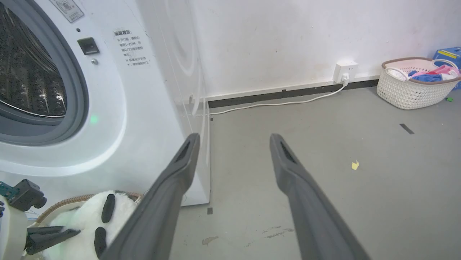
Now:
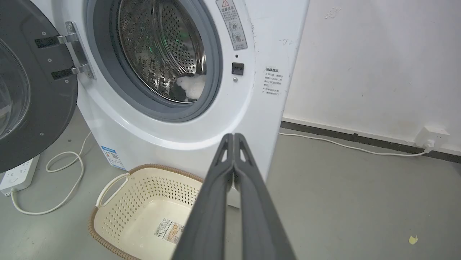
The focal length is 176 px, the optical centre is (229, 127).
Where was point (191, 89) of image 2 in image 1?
hidden
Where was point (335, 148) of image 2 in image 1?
[271, 109]
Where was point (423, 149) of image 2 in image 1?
[341, 84]
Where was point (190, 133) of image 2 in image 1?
[87, 147]
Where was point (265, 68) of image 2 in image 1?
[114, 33]
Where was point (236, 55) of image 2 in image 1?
[77, 29]
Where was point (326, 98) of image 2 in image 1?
[246, 64]
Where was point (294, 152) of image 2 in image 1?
[234, 126]
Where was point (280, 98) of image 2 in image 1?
[152, 66]
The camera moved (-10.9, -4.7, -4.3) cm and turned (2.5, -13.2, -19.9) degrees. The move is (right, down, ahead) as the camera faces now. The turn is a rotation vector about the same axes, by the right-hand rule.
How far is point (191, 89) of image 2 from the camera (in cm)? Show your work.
Same point in image 1: hidden, so can't triangulate
Depth by eye ≈ 59.5 cm
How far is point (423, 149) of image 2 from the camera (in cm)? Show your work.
Same point in image 1: (341, 84)
Lens distortion: too large to triangulate
Depth by eye ≈ 78.1 cm
